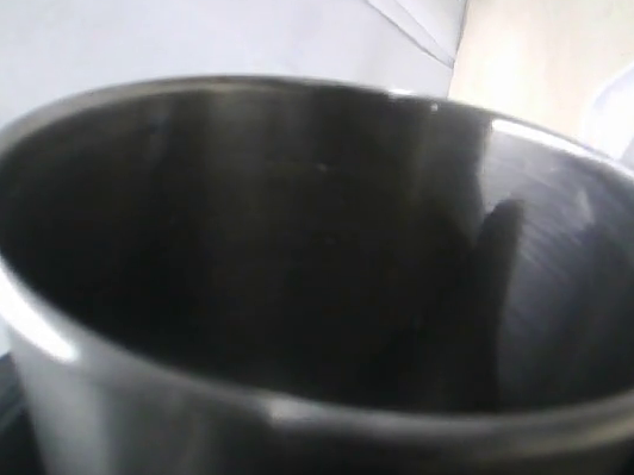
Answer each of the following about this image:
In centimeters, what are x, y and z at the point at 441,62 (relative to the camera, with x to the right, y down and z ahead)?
(17.0, -23.9, 79.6)

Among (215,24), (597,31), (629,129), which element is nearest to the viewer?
(629,129)

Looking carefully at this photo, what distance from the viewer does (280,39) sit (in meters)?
0.660

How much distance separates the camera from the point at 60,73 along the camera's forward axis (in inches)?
19.74

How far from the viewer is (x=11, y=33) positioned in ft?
1.617

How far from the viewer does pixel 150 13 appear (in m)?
0.579

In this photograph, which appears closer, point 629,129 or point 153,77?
point 629,129

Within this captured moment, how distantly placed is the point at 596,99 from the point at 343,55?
341 mm

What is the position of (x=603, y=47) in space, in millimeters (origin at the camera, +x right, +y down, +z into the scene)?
(235, -157, 481)

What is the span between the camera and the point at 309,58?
669mm

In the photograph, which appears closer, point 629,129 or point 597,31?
point 629,129

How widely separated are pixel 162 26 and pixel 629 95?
1.385 ft

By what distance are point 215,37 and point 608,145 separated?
39.7cm

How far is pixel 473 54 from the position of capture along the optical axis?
0.740 m

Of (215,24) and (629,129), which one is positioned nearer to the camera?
(629,129)

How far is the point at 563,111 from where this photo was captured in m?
0.486

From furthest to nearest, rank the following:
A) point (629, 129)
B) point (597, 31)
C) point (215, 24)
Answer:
1. point (215, 24)
2. point (597, 31)
3. point (629, 129)

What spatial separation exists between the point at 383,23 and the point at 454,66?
11.2 centimetres

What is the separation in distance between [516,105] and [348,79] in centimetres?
20.6

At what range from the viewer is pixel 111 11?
55.6 cm

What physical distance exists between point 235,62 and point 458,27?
385 mm

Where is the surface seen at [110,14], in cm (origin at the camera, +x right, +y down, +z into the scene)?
(-19.5, -21.0, 55.3)

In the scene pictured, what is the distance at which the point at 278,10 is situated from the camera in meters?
0.679
